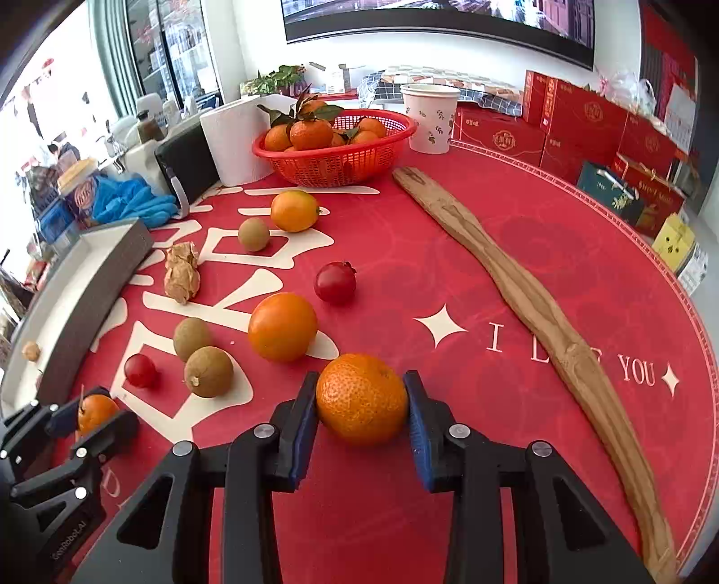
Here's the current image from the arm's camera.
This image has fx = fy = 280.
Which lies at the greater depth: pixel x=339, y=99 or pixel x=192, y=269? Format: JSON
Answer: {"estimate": "pixel x=339, y=99"}
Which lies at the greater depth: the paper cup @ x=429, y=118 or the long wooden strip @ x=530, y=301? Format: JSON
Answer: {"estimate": "paper cup"}
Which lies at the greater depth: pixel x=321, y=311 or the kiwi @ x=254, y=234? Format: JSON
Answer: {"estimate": "kiwi @ x=254, y=234"}
